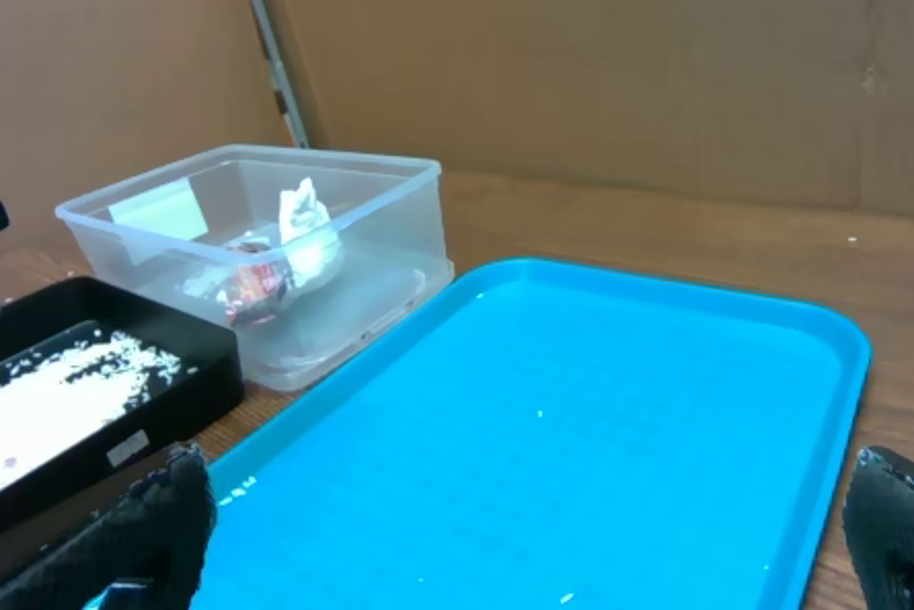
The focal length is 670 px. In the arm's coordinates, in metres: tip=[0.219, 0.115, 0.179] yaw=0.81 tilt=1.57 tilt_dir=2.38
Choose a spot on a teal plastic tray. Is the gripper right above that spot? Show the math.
Teal plastic tray: pixel (569, 448)
Where the gripper would land: below the image
Error right in the image ~ 0.000 m
Error up in the image ~ 0.212 m
Image right, in the arm's axes = (cos(yaw), sin(yaw)) = (cos(0.81), sin(0.81)) = (0.689, 0.724)
Image up, in the arm's axes = (-sin(yaw), cos(yaw)) = (-0.724, 0.689)
Move = error right * image right + error up * image up = 0.000 * (0.689, 0.724) + 0.212 * (-0.724, 0.689) = (-0.153, 0.146) m
Goal = tip + move = (0.219, 0.115) + (-0.153, 0.146) = (0.066, 0.261) m
Distance to move = sqrt((-0.153)**2 + 0.146**2) = 0.211 m
Lined up (within 0.02 m)? 0.211 >= 0.02, so no
